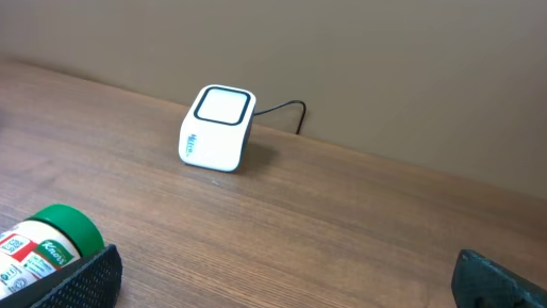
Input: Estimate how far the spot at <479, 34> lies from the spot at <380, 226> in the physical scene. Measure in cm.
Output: 32.7 cm.
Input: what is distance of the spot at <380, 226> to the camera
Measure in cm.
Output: 43.8 cm.
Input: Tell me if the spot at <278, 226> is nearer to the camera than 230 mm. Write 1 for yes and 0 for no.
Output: 0
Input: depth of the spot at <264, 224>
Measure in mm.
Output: 411 mm.
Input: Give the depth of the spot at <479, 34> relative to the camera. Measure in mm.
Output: 497 mm.
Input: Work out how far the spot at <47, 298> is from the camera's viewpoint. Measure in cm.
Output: 7.0 cm.
